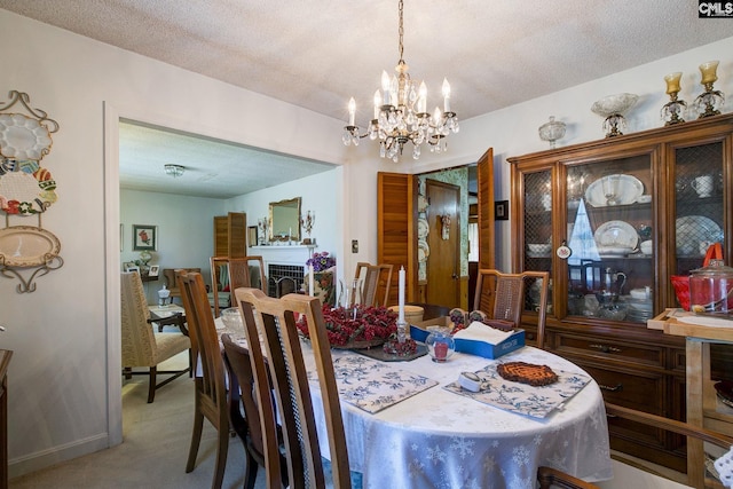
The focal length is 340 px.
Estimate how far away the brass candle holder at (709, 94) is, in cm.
200.4
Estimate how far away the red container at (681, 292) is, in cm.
170.1
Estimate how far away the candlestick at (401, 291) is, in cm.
142.6
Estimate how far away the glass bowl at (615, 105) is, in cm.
233.6
